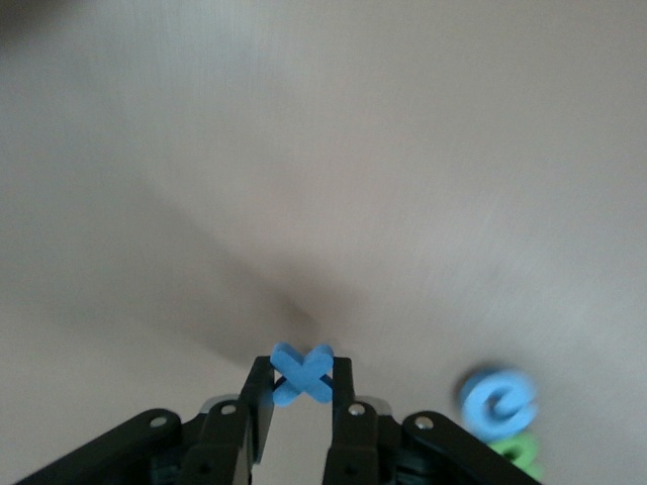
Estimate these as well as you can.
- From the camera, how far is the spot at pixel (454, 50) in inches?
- Depth: 6.0 in.
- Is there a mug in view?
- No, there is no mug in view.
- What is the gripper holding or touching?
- A blue X-shaped piece
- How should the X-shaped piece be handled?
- Grip it gently by its opposite sides so it doesn't twist or slip out.
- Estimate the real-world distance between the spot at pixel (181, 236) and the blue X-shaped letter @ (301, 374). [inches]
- Looks like 3.0 in.
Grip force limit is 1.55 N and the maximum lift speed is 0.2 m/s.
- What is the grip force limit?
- The grip force limit is 1.55 N.
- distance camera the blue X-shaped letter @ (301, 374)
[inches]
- Depth: 5.9 in.
